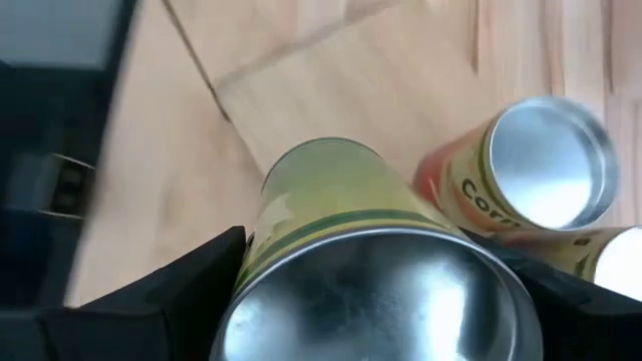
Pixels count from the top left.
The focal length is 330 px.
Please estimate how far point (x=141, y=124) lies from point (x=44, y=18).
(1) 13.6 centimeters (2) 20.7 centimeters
1
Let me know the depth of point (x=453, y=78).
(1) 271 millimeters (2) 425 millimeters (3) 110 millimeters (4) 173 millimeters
1
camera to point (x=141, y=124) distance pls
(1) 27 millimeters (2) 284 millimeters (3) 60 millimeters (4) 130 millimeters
2
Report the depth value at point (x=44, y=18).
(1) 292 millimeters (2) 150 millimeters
1
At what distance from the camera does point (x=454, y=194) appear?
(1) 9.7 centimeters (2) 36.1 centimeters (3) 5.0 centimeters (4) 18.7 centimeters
4
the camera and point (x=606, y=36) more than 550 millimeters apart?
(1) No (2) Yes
1
